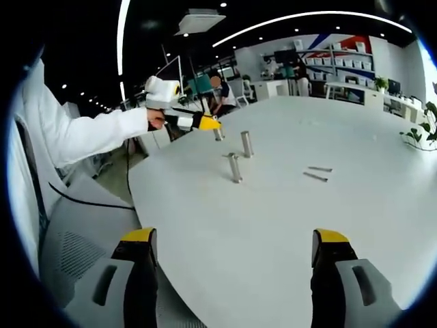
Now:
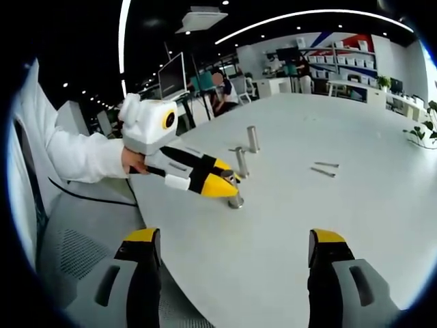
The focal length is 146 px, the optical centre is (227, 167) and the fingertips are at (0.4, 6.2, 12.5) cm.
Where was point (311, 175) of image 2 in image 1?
[305, 180]
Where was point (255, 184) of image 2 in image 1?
[249, 188]
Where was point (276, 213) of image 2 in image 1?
[269, 217]
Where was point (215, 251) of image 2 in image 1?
[210, 252]
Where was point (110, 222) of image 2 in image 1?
[108, 224]
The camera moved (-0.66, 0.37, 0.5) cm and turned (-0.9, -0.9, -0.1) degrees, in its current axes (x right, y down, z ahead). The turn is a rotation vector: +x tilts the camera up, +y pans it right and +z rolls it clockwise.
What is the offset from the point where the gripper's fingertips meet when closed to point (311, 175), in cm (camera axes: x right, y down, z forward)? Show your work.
Same point in image 1: (305, 180)
Lens distortion: too large to triangulate
Depth ≈ 23.7 cm
Right of the camera ≈ 15.6 cm
Down from the camera ≈ 1.6 cm
Offset = (right, down, depth) − fingertips = (15.6, 1.6, 23.7) − (0.4, 6.2, 12.5) = (15.2, -4.6, 11.2) cm
Would the fingertips close on that exact spot? no
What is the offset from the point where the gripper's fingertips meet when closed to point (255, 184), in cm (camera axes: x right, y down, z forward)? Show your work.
Same point in image 1: (249, 188)
Lens distortion: small
With the camera's turn undone = (249, 188) rotated by (0.9, 0.9, 0.1) degrees = (251, 186)
Shift in x = 251 − 255 = -4 px, too small to triangulate
Depth ≈ 26.1 cm
Right of the camera ≈ 5.2 cm
Down from the camera ≈ 3.0 cm
Offset = (right, down, depth) − fingertips = (5.2, 3.0, 26.1) − (0.4, 6.2, 12.5) = (4.8, -3.2, 13.6) cm
Would the fingertips close on that exact spot? no
